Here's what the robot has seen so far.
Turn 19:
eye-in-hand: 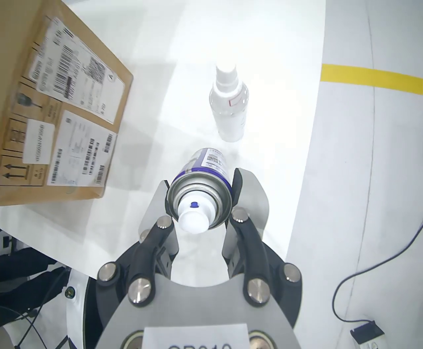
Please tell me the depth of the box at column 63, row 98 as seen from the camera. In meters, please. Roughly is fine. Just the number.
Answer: 0.19
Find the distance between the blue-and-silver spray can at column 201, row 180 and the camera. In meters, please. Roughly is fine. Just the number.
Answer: 0.10
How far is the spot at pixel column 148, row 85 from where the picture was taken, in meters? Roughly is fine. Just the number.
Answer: 0.28
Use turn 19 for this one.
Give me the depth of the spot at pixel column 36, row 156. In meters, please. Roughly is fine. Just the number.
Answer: 0.18
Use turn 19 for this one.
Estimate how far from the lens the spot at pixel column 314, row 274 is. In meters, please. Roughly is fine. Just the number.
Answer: 0.77
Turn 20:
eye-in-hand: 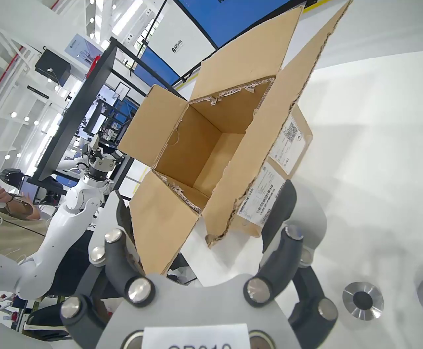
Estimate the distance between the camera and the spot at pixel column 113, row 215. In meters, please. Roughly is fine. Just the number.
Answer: 0.10
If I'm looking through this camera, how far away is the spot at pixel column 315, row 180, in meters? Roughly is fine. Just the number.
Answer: 0.27
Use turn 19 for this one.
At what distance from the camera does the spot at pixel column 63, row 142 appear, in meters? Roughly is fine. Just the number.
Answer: 0.21
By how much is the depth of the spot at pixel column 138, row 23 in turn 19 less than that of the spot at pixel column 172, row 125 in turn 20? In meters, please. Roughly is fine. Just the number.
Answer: 0.17
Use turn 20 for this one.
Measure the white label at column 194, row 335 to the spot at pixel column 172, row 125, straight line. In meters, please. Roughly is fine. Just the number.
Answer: 0.46
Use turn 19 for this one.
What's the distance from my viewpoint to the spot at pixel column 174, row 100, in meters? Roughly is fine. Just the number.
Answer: 0.27
